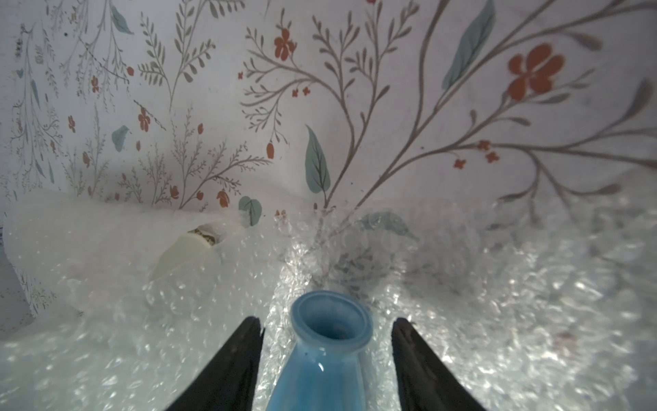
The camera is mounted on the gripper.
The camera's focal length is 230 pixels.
**What is the distance between the camera and point (102, 52)? Answer in meters.**
0.200

**So how far away from us is point (304, 87) in this picture? Answer in meters.**
0.119

**How far away does point (111, 165) sit from the point where this was shot? Answer in meters.**
0.224

**What's the z-distance of point (140, 129) from the camera? Answer in meters.**
0.192

**Which is nearer to the camera, would you say: point (107, 81) or point (362, 316)?**
point (362, 316)

**How far apart, point to point, are point (111, 165) and point (140, 129)? Answer in meters.**
0.068

